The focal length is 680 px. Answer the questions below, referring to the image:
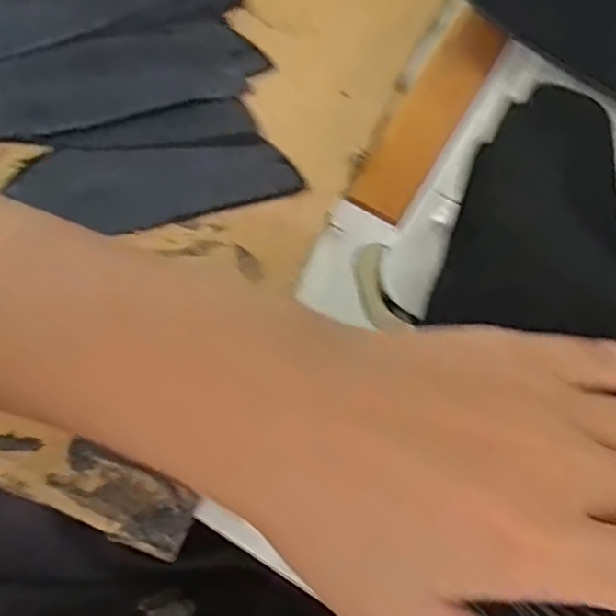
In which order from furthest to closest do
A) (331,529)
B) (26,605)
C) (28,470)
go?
(26,605), (28,470), (331,529)

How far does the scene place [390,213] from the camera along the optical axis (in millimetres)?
308

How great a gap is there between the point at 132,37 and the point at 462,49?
156 mm

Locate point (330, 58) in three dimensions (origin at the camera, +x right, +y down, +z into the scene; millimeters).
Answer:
(13, -117, 330)

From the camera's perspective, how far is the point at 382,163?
12.21 inches

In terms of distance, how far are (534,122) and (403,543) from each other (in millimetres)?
132

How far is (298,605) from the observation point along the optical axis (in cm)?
43.5

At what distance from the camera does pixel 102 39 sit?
346 mm

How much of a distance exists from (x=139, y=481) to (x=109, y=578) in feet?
0.63

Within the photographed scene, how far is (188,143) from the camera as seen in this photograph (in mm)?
326

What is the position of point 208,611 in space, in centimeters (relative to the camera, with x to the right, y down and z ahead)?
(-6.0, 19.1, 42.5)

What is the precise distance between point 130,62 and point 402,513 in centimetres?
26.7

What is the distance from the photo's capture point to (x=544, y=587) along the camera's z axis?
0.474ft

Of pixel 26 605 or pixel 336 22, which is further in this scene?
pixel 26 605

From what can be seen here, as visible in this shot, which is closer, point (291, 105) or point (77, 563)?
point (291, 105)

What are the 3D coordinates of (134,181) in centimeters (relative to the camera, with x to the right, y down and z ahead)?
(-7.6, -5.6, 32.8)

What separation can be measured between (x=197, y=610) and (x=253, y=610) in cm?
3.4

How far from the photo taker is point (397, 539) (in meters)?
0.15

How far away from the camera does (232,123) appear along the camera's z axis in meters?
0.33

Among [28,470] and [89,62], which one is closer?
[28,470]

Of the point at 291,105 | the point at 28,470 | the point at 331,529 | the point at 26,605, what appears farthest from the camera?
the point at 26,605

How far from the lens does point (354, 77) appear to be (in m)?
0.33
